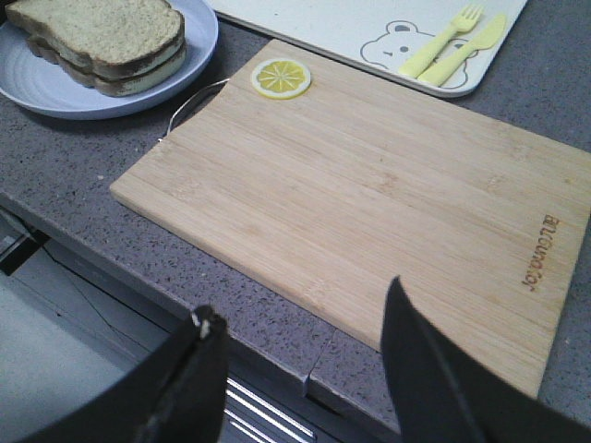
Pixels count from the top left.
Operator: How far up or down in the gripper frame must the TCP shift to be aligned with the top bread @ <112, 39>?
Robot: up: 7.1 cm
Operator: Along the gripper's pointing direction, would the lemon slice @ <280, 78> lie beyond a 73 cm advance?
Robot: nope
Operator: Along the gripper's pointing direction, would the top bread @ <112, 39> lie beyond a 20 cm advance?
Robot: yep
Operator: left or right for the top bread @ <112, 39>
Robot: left
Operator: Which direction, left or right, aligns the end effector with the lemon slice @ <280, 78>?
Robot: left
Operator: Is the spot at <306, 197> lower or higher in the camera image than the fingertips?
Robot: higher
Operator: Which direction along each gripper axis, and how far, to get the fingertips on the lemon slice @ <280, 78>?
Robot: left: 1.8 cm, up: 3.6 cm and forward: 35.2 cm
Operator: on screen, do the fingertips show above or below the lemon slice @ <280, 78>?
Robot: below
